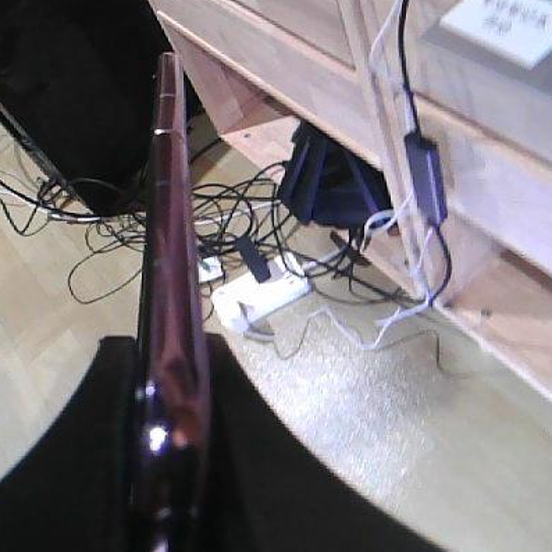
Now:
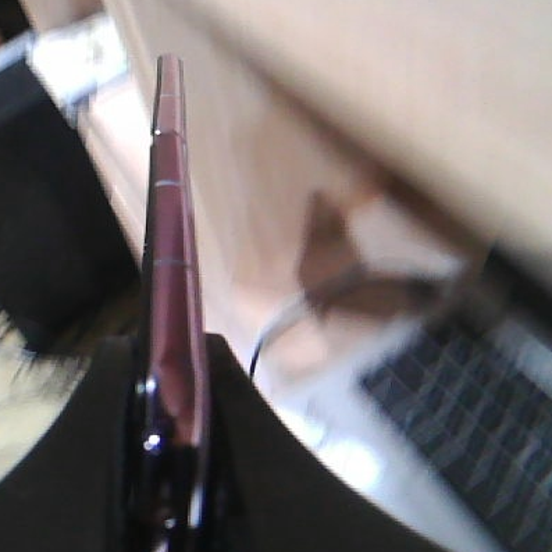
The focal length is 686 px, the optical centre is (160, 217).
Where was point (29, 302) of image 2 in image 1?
[88, 156]
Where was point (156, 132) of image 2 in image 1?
moved
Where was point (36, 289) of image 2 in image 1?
[93, 142]
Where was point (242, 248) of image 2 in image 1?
out of view
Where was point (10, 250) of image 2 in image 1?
[61, 102]
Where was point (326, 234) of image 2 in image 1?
out of view
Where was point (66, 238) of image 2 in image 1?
[111, 82]
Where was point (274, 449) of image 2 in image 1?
on the gripper
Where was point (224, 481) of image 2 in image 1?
on the gripper
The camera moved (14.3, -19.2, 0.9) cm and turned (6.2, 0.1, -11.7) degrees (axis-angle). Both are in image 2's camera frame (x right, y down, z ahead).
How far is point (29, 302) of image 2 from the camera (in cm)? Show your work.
Same point in image 1: (88, 156)
Lens distortion: small
Corrected for the turn = (88, 156) rotated by (-6.2, -0.1, 11.7) degrees = (93, 216)
Disparity in y = 216 − 302 = -86 px
Pixels from centre = 216 − 217 = -1 px
Depth = (focal length × move down − pixels from centre × move ahead) ÷ disparity = (686 × (-19.2) − (-1) × 0.9) ÷ (-86) = (-13171.2 − (-0.9)) ÷ (-86) = -13170.3 ÷ (-86) = 153.1 cm
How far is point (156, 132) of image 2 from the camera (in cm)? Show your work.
Same point in image 1: it moved, so can't triangulate
Estimated depth ≈ 16.4 cm
